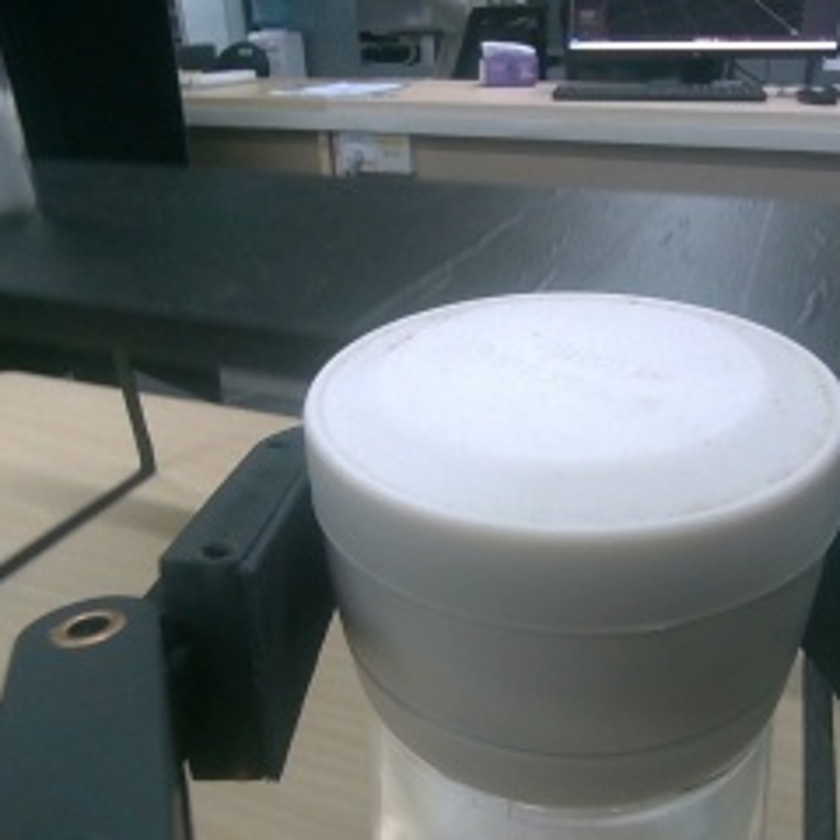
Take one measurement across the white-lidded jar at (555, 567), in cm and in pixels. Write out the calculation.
Real size ≈ 4.6 cm
Edge pixels: (330, 567), (820, 567)
Size in the image = 820 - 330 = 490 px
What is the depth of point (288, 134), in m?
1.76
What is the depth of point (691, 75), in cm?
181.3
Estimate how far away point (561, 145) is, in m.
1.56
